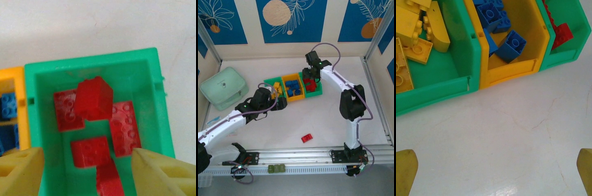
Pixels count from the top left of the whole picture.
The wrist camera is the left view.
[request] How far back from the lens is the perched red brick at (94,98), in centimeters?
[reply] 16.6 centimeters
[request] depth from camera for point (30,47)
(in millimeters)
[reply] 225 millimeters
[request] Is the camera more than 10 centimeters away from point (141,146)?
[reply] yes
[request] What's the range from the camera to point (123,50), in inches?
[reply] 8.8 inches
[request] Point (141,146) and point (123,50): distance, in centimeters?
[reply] 12.7 centimeters
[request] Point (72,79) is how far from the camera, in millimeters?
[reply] 178 millimeters
